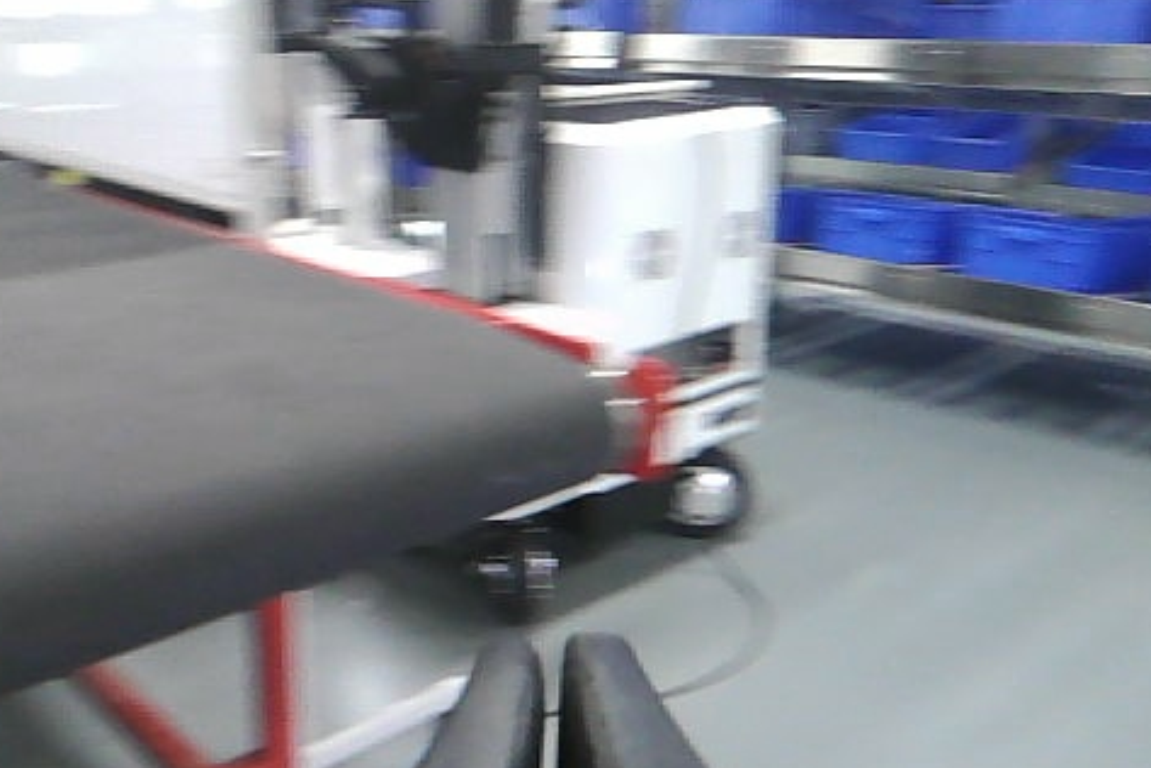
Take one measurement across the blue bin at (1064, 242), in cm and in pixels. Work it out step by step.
Physical span ≈ 17.5 cm
Edge pixels: (1061, 289), (1066, 216)
Apparent span = √((1066 - 1061)² + (289 - 216)²) = 73 px
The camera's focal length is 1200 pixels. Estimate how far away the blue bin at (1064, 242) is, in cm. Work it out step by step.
Distance = focal length · physical span / apparent span = 1200 · 17.5 / 73 = 287.7 cm
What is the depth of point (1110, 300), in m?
2.844
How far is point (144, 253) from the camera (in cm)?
109.9
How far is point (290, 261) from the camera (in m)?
1.053
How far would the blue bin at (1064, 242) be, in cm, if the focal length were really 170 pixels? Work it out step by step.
Distance = focal length · physical span / apparent span = 170 · 17.5 / 73 = 40.8 cm
